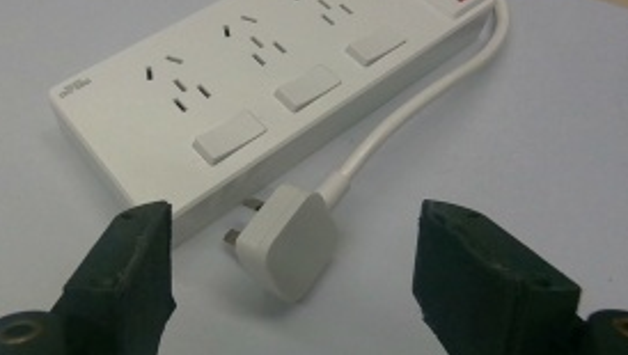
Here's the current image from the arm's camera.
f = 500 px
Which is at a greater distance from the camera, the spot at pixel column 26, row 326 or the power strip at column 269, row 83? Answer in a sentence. The power strip at column 269, row 83 is more distant.
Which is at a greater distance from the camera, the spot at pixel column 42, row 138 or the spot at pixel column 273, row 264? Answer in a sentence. The spot at pixel column 42, row 138 is more distant.
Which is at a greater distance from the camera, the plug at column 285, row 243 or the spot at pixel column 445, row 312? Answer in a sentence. The plug at column 285, row 243 is more distant.
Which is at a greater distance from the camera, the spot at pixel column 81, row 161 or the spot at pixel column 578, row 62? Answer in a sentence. The spot at pixel column 578, row 62 is more distant.
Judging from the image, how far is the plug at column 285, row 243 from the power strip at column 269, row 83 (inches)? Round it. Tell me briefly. 3 inches
